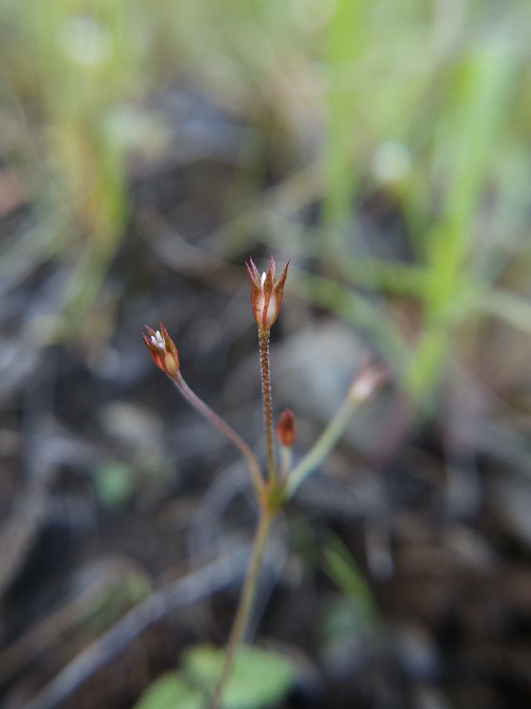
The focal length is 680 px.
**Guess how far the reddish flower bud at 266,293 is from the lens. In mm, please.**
Approximately 37 mm

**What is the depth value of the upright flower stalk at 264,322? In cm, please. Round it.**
Approximately 4 cm

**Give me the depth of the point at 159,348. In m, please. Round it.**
Approximately 0.04 m

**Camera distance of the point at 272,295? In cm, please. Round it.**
Approximately 4 cm

